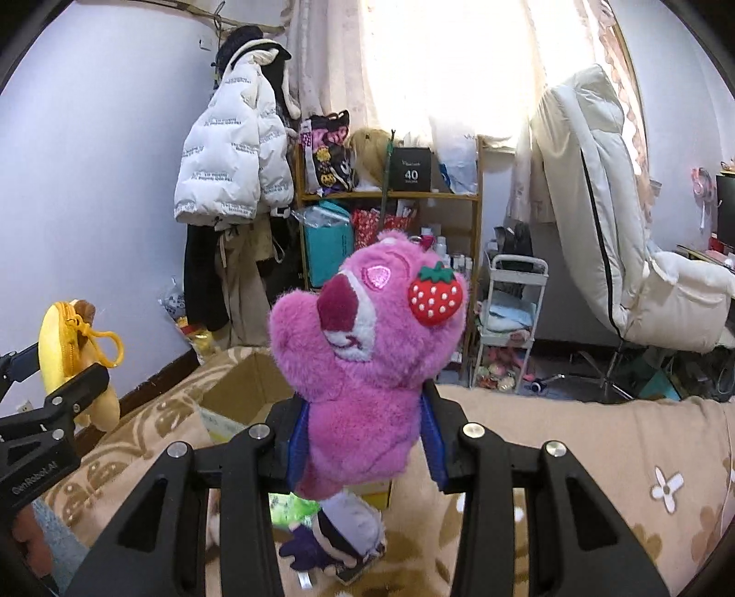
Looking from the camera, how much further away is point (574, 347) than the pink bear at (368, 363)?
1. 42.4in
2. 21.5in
1.
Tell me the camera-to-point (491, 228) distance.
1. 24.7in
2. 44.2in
2.
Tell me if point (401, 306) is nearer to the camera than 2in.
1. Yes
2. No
2.
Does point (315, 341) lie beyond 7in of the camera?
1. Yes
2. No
2.
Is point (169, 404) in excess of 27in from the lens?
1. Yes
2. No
2.
